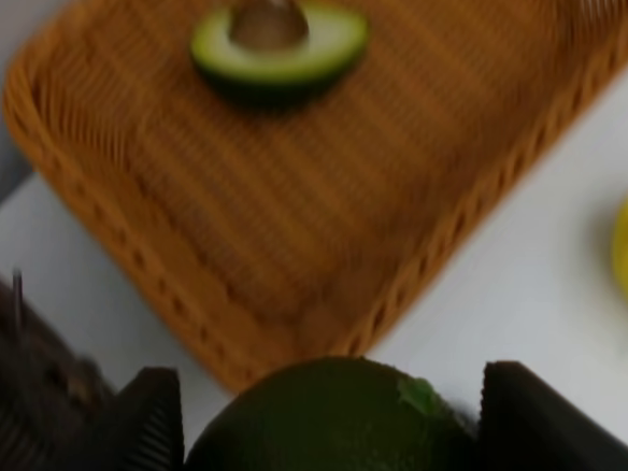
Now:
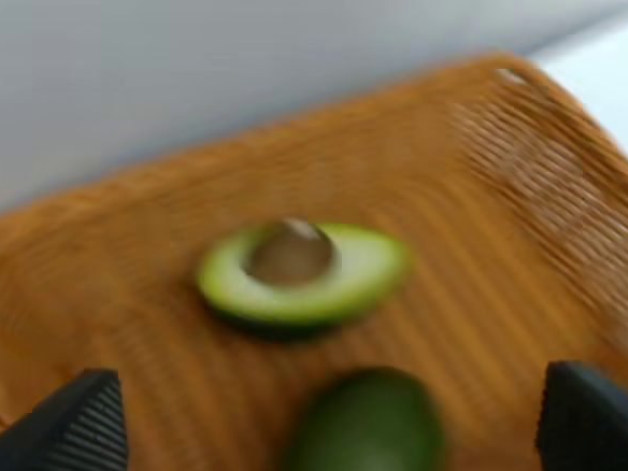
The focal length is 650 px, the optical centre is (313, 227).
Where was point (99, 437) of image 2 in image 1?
on the gripper
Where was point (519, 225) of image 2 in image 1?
out of view
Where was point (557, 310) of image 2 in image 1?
[520, 3]
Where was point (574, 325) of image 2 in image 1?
[537, 12]
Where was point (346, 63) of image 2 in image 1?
out of view
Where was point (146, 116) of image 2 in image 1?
out of view
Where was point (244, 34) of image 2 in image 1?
out of view
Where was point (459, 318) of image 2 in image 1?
[430, 35]
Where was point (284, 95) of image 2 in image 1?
out of view
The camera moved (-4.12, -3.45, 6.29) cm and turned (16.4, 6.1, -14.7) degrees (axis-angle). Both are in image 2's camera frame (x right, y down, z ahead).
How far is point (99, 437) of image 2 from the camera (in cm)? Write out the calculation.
Same point in image 1: it moves with the camera, so can't triangulate
Depth by eye ≈ 11.0 cm
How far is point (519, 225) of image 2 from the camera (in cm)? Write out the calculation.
Same point in image 1: out of view, so can't triangulate
Depth by eye ≈ 40.2 cm
